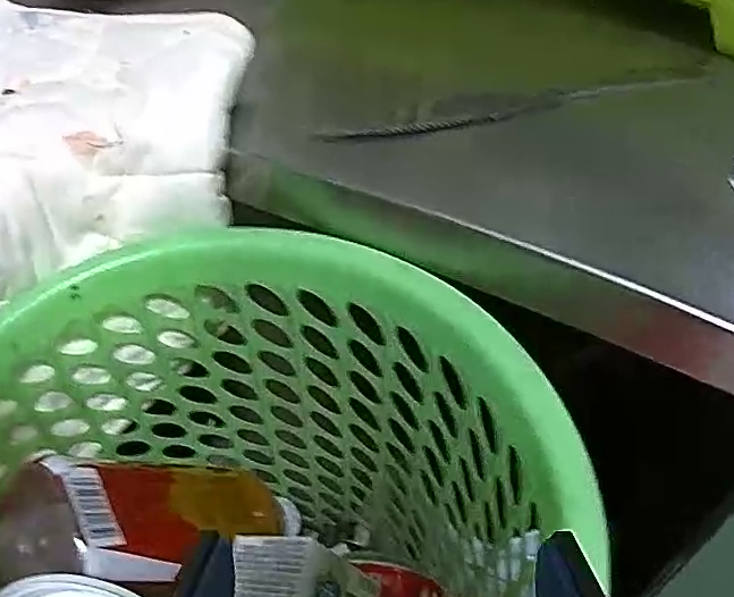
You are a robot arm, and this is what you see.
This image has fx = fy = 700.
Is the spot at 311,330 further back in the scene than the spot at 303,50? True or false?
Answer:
False
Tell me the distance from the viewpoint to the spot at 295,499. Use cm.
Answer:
About 41.1 centimetres.
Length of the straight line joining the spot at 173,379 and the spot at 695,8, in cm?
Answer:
40.2 centimetres
